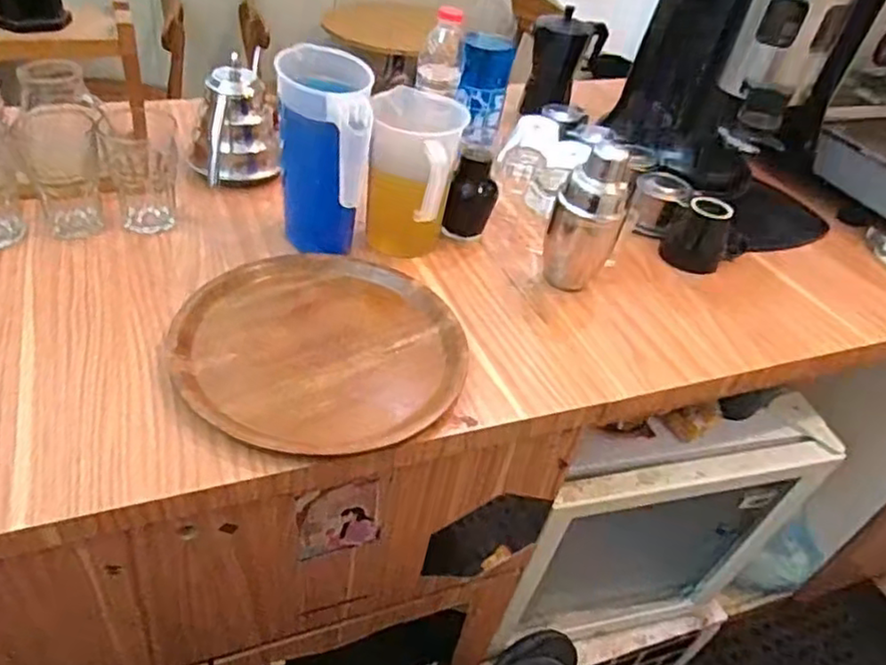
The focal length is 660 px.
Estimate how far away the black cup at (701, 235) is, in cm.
87.6
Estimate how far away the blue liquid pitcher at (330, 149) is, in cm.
76.6
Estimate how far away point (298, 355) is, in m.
0.675
